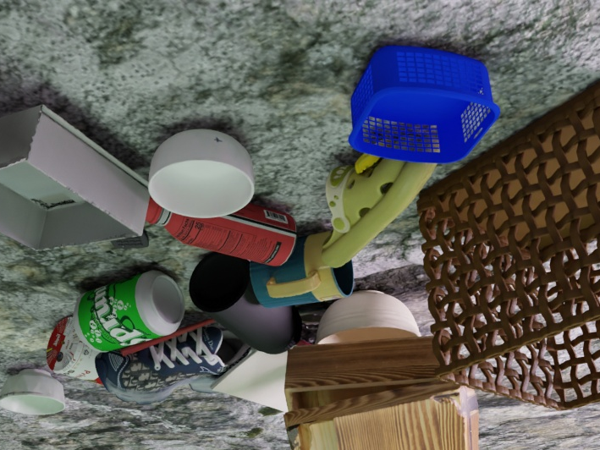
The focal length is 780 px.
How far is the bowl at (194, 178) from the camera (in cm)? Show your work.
Edge pixels: (149, 175), (254, 175)
Actual span across the view ≈ 10.4 cm
Span in the image = 254 - 149 = 105 px
Distance from the camera = focal length · actual span / span in the image = 780 · 10.4 / 105 = 77.3 cm
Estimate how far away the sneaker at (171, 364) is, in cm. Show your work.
Edge pixels: (104, 386), (248, 348)
Actual span across the view ≈ 22.1 cm
Span in the image = √((248 - 104)² + (386 - 348)²) = 149 px
Distance from the camera = focal length · actual span / span in the image = 780 · 22.1 / 149 = 115.7 cm
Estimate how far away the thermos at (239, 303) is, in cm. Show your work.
Edge pixels: (197, 264), (298, 341)
Actual span across the view ≈ 17.1 cm
Span in the image = √((298 - 197)² + (341 - 264)²) = 127 px
Distance from the camera = focal length · actual span / span in the image = 780 · 17.1 / 127 = 105.0 cm
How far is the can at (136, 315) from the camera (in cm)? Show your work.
Edge pixels: (77, 332), (183, 297)
Actual span across the view ≈ 15.1 cm
Span in the image = √((183 - 77)² + (332 - 297)²) = 112 px
Distance from the camera = focal length · actual span / span in the image = 780 · 15.1 / 112 = 105.2 cm
